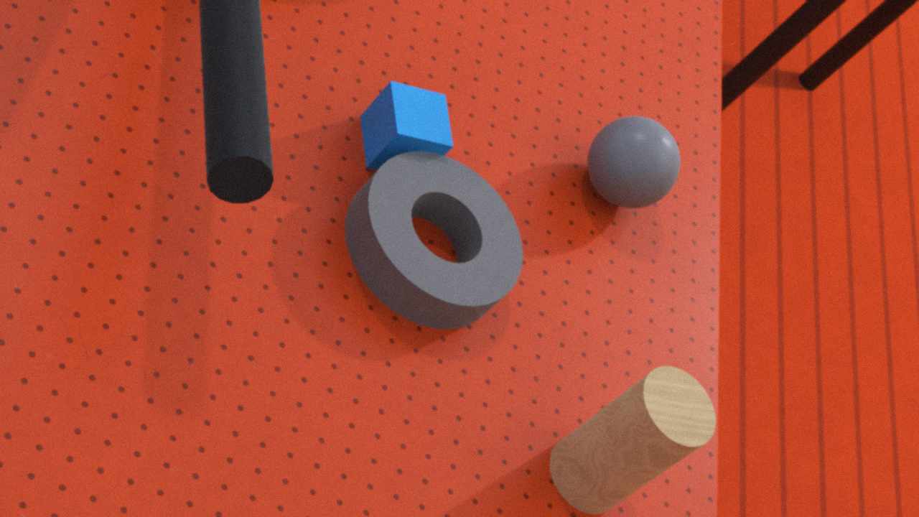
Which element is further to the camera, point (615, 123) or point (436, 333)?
point (615, 123)

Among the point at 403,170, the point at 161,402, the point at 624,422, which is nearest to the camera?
the point at 161,402

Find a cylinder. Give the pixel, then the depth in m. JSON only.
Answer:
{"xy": [632, 440], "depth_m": 0.656}

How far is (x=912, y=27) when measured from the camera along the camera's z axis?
8.442 feet

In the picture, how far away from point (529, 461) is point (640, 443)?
0.05 m

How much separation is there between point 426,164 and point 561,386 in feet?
0.34

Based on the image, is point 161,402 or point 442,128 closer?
point 161,402

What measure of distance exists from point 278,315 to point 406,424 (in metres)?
0.06

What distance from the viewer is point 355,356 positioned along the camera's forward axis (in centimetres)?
67.0

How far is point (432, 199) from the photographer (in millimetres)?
713

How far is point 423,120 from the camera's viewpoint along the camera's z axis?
0.71m

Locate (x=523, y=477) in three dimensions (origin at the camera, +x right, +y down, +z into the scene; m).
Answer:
(0.024, 0.083, 0.684)

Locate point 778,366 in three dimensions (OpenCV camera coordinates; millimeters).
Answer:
(361, 122, 2050)

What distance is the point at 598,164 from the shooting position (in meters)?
0.77

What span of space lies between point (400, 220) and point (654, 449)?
0.13 m

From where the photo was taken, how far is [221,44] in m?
0.63

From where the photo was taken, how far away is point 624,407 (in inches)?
25.95

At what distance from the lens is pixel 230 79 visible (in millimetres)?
615
